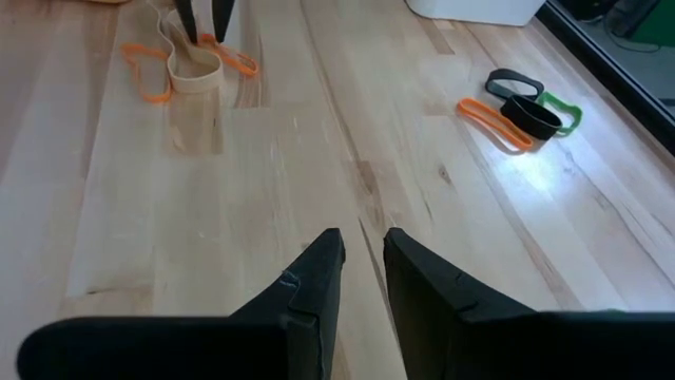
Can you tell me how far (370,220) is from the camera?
9.55 inches

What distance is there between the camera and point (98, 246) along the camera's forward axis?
19.8 cm

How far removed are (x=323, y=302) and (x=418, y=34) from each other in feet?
1.357

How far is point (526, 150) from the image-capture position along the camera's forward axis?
318mm

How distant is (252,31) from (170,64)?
10.3 cm

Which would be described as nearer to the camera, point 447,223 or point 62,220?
point 62,220

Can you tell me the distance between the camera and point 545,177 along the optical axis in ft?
0.985

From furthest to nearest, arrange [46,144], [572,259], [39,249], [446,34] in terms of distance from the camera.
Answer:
[446,34] → [572,259] → [46,144] → [39,249]

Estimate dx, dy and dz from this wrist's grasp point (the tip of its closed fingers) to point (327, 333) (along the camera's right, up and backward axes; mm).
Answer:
(-12, -11, 40)

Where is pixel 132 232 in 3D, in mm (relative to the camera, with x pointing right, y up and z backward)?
(-123, -26, -207)

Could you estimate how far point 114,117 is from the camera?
0.255 metres

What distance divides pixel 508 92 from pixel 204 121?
303 millimetres

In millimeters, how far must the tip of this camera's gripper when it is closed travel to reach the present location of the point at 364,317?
110

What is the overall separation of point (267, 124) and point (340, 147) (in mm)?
62

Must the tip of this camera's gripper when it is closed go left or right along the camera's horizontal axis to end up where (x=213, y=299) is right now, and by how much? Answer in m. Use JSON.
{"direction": "left", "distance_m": 0.079}

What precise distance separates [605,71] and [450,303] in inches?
19.43

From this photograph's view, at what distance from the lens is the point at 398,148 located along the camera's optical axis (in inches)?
11.37

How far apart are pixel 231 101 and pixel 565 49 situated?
44.3cm

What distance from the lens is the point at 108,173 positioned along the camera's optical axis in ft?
0.745

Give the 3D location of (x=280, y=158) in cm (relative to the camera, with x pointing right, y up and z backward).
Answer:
(-4.2, 2.3, -26.0)

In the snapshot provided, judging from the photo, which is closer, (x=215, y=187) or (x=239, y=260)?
(x=239, y=260)

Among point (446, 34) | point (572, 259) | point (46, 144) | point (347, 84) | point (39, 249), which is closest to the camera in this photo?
point (39, 249)

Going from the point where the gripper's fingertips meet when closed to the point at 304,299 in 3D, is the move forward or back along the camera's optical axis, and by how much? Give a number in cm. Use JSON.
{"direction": "back", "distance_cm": 4.7}

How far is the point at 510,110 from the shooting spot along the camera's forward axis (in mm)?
333

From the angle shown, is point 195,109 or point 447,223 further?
point 195,109

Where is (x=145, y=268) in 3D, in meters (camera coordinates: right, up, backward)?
(-0.110, -0.046, -0.196)

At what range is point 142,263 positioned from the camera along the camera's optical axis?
19.7 centimetres
